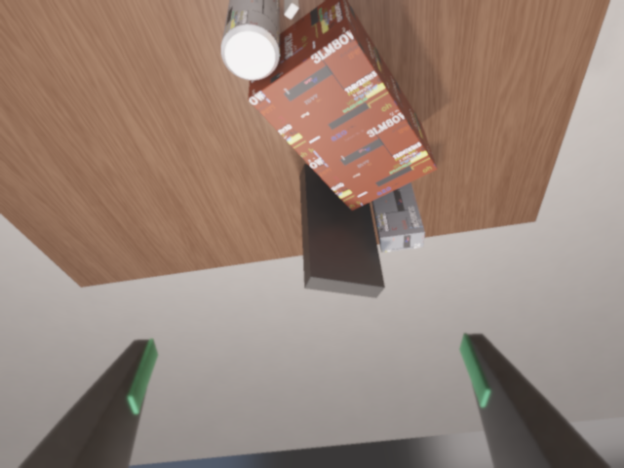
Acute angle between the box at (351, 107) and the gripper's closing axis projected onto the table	55°
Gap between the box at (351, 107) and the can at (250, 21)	23 mm
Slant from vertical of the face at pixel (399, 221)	0°
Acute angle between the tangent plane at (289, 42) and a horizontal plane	90°
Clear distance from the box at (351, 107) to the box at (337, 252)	14 mm
